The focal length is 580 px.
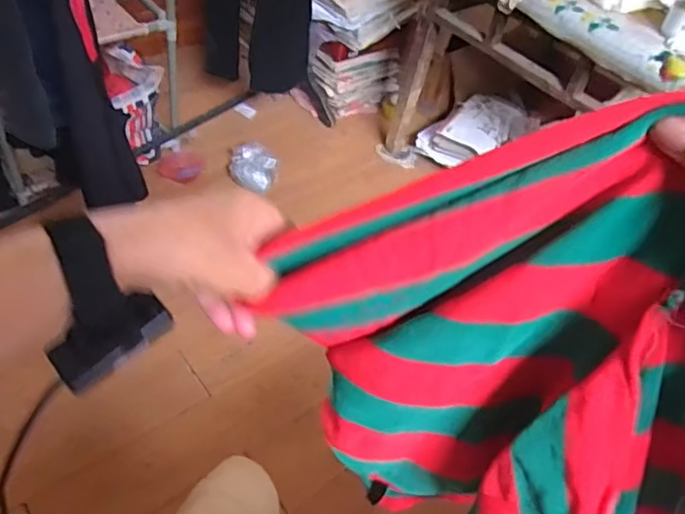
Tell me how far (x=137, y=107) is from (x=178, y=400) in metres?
0.82

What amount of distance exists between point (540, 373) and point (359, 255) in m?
0.13

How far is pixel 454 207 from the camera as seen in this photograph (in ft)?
0.95

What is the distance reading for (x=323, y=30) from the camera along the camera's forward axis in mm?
1944

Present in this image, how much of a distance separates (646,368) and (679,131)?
0.363 feet

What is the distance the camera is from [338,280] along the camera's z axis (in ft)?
1.07

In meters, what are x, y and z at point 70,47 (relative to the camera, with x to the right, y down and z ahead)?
(-0.470, -0.361, 0.971)

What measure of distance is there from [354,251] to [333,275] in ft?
0.06

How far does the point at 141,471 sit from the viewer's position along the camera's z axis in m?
1.13

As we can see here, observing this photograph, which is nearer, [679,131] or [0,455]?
[679,131]

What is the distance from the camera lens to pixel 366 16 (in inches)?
73.23

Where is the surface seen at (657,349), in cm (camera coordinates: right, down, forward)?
(14.5, 4.3, 28.1)

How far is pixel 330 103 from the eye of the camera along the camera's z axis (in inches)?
81.88

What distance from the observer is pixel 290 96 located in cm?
205.7

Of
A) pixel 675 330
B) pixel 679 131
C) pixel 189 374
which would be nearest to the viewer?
pixel 679 131

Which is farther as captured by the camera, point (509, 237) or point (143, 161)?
point (143, 161)

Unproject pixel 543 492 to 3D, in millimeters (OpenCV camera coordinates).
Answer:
(107, 127, 320)

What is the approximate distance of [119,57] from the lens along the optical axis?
1614 millimetres

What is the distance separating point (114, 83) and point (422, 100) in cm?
102.9

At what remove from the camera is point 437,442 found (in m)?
0.40

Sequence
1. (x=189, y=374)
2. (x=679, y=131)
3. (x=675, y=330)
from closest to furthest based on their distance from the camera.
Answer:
1. (x=679, y=131)
2. (x=675, y=330)
3. (x=189, y=374)

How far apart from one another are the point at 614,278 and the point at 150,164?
1.67 metres

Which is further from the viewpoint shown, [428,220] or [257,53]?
[257,53]
